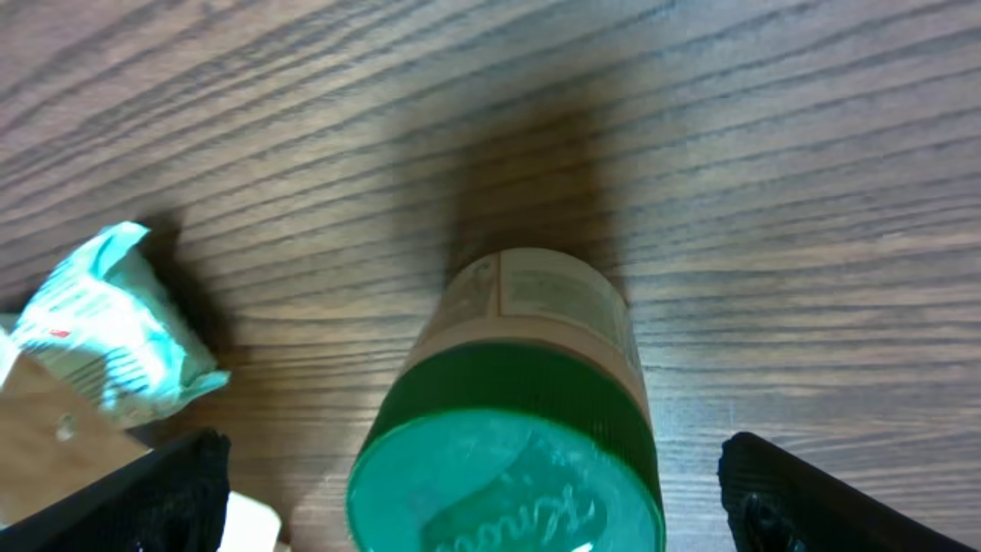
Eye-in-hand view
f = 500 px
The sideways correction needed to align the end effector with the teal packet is 12.7 centimeters left.
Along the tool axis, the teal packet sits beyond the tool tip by 6.7 centimeters.
